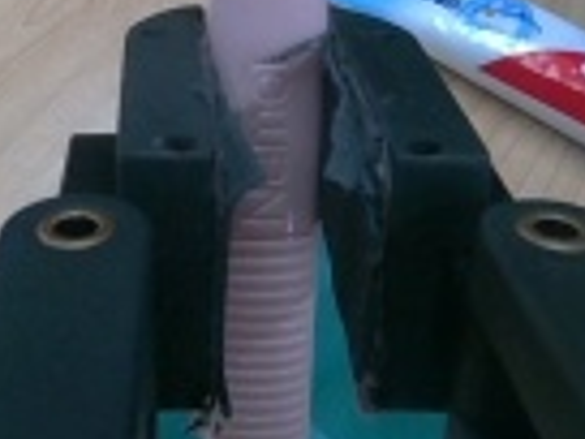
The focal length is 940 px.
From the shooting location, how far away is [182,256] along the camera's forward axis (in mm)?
83

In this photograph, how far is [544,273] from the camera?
0.075 m

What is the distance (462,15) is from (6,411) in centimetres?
32.0

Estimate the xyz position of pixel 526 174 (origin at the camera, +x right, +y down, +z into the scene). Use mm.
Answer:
(84, -17, 350)

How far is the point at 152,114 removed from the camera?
86 millimetres

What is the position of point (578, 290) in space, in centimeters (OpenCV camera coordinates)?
(2.1, 0.5, 7.3)

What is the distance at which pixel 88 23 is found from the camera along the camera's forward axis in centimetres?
34.7

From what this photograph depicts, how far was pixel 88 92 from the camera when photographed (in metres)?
0.331

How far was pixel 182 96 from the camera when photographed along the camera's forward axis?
0.293 feet

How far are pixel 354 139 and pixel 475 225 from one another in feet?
0.047

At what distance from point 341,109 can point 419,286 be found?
20mm

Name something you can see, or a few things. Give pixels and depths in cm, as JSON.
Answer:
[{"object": "toothpaste tube", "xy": [582, 92], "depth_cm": 34.2}]

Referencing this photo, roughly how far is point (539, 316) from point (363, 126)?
27mm

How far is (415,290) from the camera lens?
0.086 meters

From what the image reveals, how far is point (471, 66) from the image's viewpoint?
0.355m
